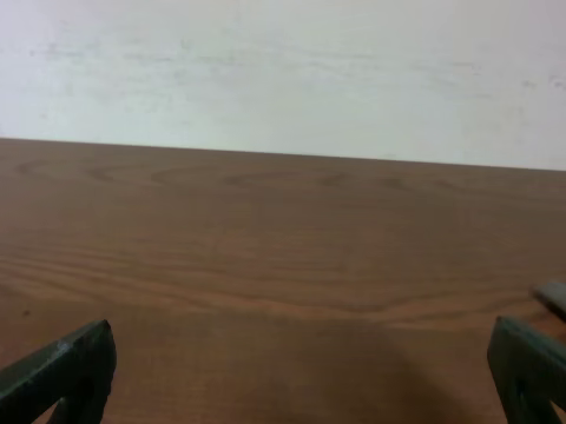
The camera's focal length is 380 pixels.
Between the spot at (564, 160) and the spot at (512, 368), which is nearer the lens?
The spot at (512, 368).
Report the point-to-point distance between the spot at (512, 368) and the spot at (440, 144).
Roughly 52.1 cm.
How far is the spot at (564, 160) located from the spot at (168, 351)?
Roughly 58.6 cm.
